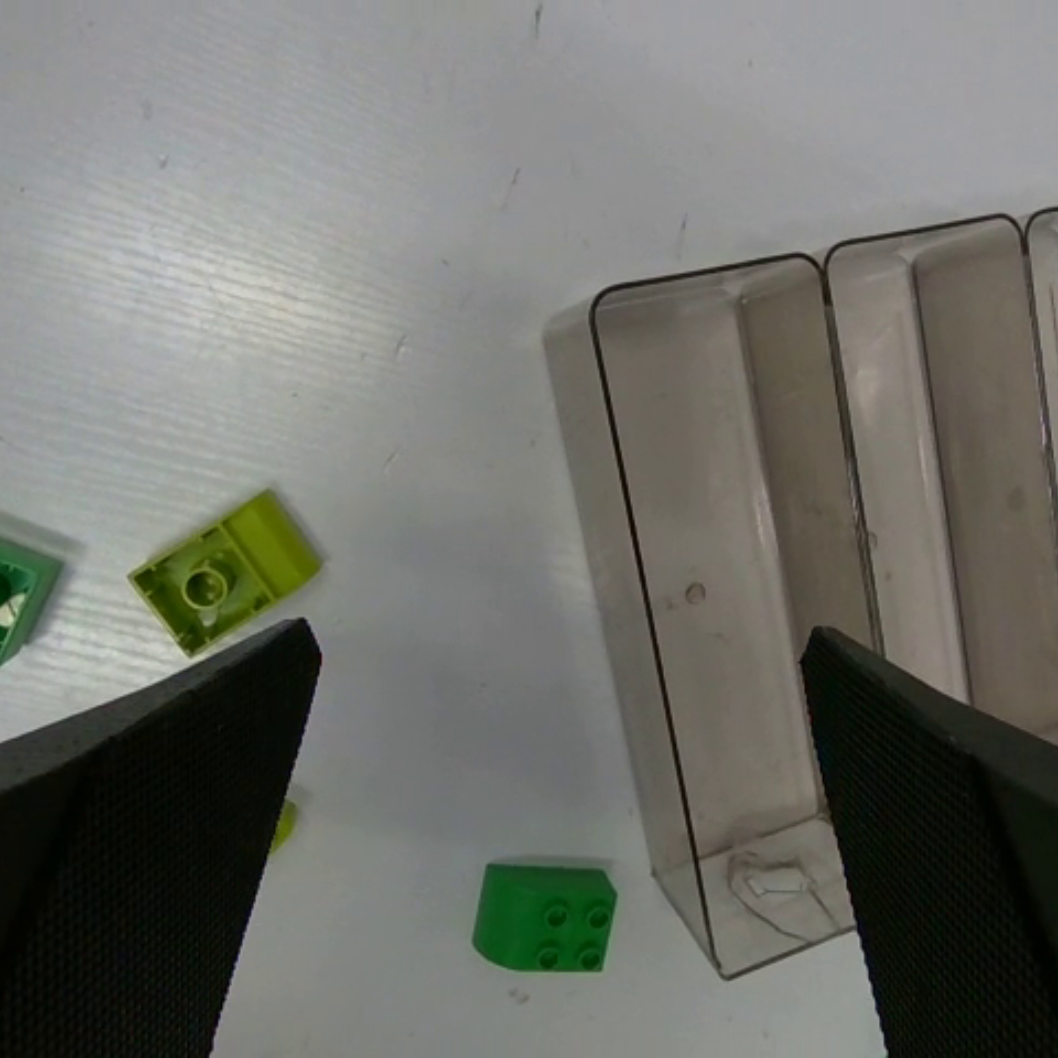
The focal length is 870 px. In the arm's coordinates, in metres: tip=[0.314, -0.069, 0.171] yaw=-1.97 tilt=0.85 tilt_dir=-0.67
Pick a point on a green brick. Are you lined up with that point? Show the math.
Green brick: at (545, 915)
Where the gripper would land if lowered vertically: (442, 549)
Gap right in the image ≈ 0.033 m
Gap up in the image ≈ -0.130 m
Image right, in the arm's axes = (cos(yaw), sin(yaw)) = (cos(-1.97), sin(-1.97)) = (-0.389, -0.921)
Image up, in the arm's axes = (-sin(yaw), cos(yaw)) = (0.921, -0.389)
Move = gap right · image right + gap up · image up = 0.033 · (-0.389, -0.921) + (-0.130) · (0.921, -0.389) = (-0.133, 0.020) m
New position = tip + move = (0.314, -0.069) + (-0.133, 0.020) = (0.181, -0.049) m
Distance to move = √((-0.133)² + 0.020²) = 0.134 m
Lined up (within 0.02 m)? 0.134 ≥ 0.02, so no
